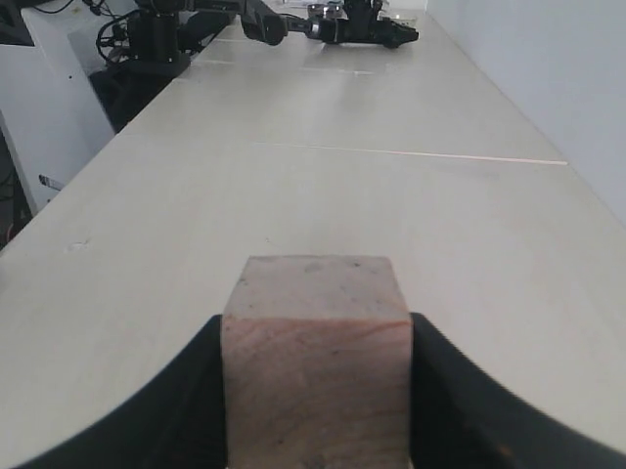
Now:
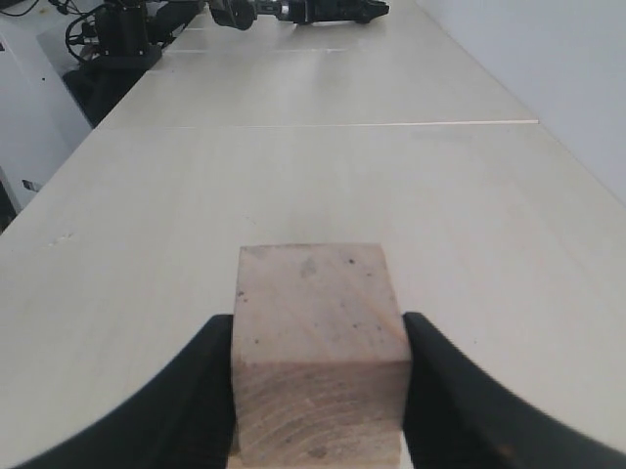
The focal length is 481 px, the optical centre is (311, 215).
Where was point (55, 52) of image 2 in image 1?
[84, 51]
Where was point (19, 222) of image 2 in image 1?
[34, 226]
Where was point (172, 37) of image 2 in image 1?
[201, 46]
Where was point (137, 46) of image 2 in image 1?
[166, 53]
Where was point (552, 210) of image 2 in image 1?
[579, 259]
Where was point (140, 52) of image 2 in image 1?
[169, 59]
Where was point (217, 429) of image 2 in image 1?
on the gripper
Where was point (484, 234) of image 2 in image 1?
[509, 279]
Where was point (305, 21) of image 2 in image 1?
[334, 42]
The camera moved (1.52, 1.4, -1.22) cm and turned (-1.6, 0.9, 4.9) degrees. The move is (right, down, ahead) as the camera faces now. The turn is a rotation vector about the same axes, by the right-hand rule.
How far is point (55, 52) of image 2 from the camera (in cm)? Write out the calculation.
In image 1: (84, 51)
Lens distortion: small
Corrected for the turn = (84, 51) rotated by (1.6, -0.9, -4.9) degrees = (58, 55)
Shift in x = 58 − 55 = 3 px, too small to triangulate
Depth by eye ≈ 124.2 cm
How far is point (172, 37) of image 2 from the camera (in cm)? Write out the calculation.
In image 1: (201, 46)
Lens distortion: small
Corrected for the turn = (201, 46) rotated by (1.6, -0.9, -4.9) degrees = (177, 41)
Shift in x = 177 − 172 = 5 px, too small to triangulate
Depth by eye ≈ 136.9 cm
